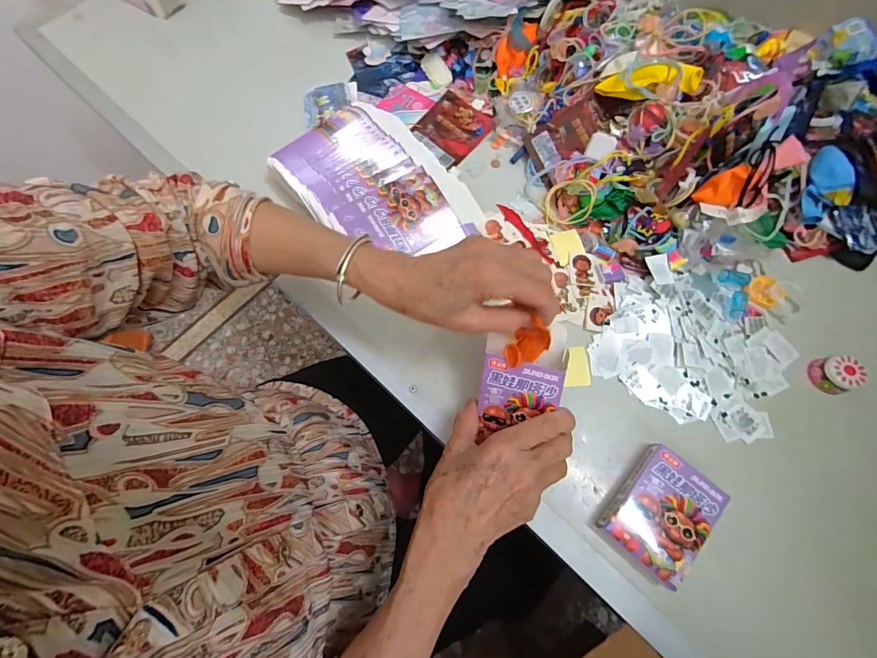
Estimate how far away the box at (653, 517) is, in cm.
33.2
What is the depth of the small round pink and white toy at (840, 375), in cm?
36.5
